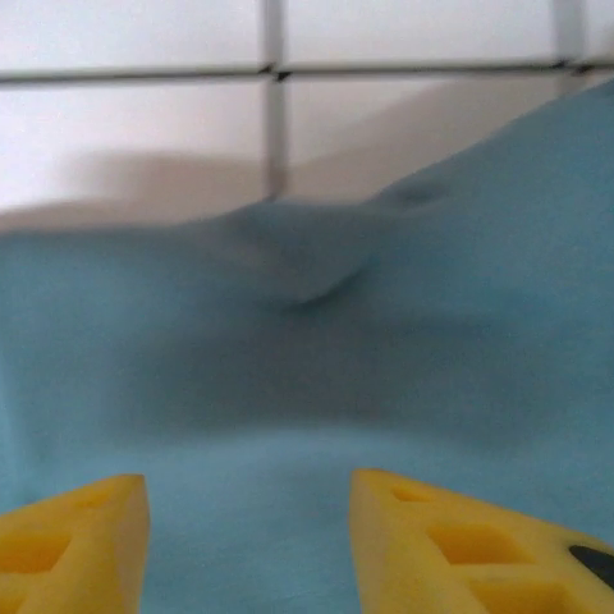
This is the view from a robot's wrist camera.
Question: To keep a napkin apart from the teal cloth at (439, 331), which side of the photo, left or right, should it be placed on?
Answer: Left

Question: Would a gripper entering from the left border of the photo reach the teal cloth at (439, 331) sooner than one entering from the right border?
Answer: No

